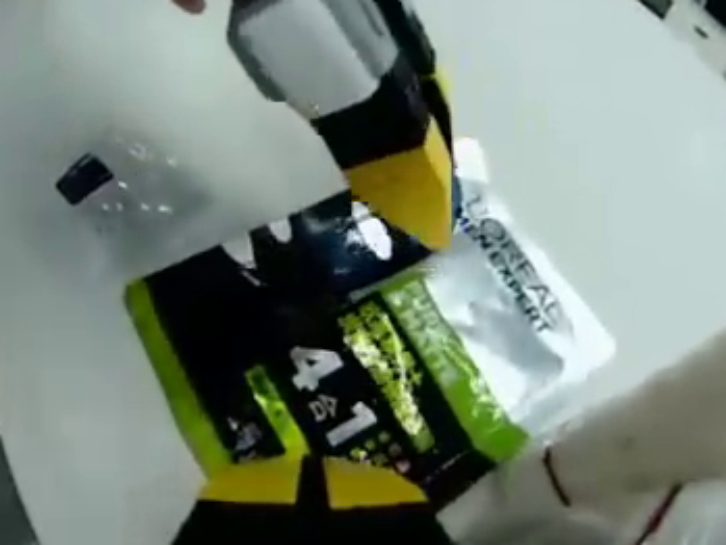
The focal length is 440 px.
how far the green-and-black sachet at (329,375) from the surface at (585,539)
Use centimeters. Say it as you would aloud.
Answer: Nine centimetres
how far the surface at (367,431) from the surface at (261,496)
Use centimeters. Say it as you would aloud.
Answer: Five centimetres
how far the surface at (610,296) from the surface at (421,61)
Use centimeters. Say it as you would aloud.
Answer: Fourteen centimetres
